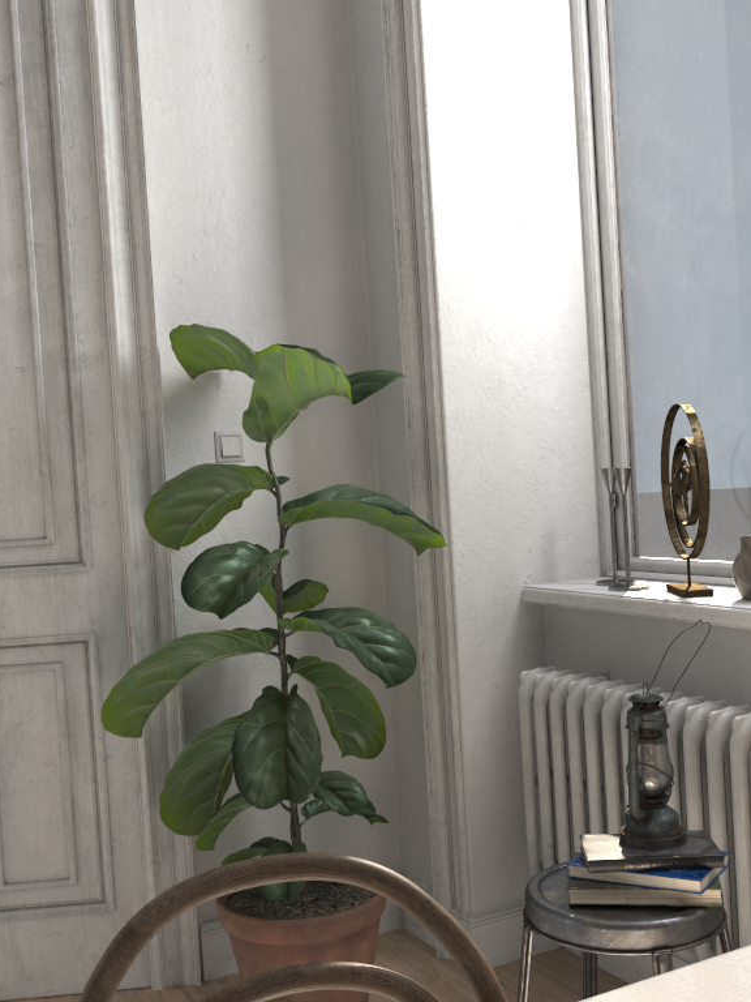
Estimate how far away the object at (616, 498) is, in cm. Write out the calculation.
Endpoints: (617, 467), (617, 589)
Actual span ≈ 30.3 cm
Span in the image = 589 - 467 = 122 px
Focal length ≈ 1160 px
Depth = focal length × actual span / span in the image = 1160 × 30.3 / 122 = 288.1 cm
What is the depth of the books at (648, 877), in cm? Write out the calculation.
Endpoints: (569, 866), (704, 880)
Actual span ≈ 23.0 cm
Span in the image = √((704 - 569)² + (880 - 866)²) = 136 px
Depth = focal length × actual span / span in the image = 1160 × 23.0 / 136 = 196.2 cm
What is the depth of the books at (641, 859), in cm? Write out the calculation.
Endpoints: (584, 857), (723, 852)
Actual span ≈ 23.7 cm
Span in the image = √((723 - 584)² + (857 - 852)²) = 139 px
Depth = focal length × actual span / span in the image = 1160 × 23.7 / 139 = 197.8 cm
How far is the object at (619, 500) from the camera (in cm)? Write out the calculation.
Endpoints: (617, 466), (627, 590)
Actual span ≈ 29.5 cm
Span in the image = √((627 - 617)² + (590 - 466)²) = 124 px
Depth = focal length × actual span / span in the image = 1160 × 29.5 / 124 = 276.0 cm
